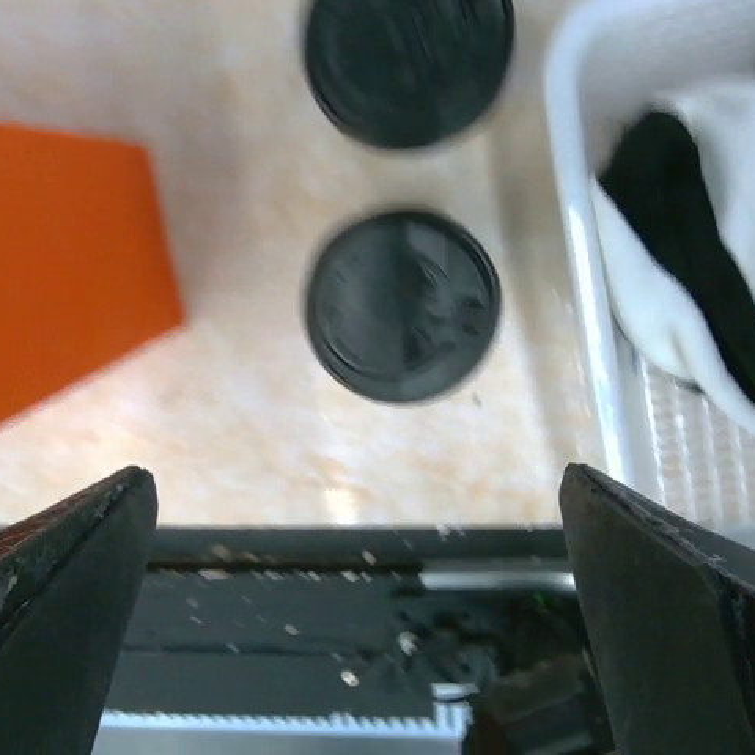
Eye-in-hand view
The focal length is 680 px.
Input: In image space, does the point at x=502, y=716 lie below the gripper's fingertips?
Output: yes
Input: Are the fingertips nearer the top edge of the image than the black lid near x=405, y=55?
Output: no
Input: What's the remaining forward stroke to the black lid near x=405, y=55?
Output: 19.4 cm
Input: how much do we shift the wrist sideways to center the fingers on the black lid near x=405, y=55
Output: 1.7 cm right
